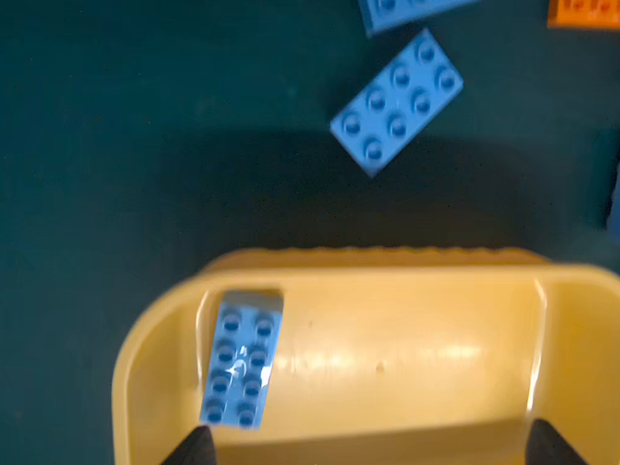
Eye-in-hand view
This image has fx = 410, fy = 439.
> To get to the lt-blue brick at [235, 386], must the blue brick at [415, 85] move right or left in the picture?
left
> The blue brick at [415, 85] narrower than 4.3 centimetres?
yes
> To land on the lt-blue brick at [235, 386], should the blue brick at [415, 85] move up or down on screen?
down
